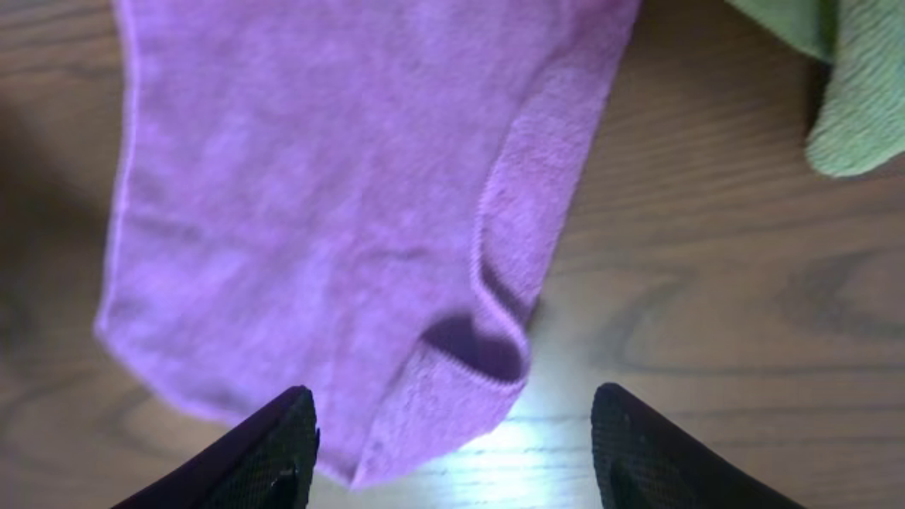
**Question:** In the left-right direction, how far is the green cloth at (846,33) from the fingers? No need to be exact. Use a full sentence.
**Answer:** In the left-right direction, the green cloth is displaced from the claw by 0.14 metres to the right.

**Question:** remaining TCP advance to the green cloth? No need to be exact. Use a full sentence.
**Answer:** In the gripper's forward direction, the gap from the tips to the green cloth measures 0.11 metres.

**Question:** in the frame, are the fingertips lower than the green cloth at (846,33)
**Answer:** Yes.

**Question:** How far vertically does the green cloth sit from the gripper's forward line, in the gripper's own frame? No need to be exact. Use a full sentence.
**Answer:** In the wrist view, the vertical jog that puts the tool tip in line with the green cloth is 0.07 metres up.

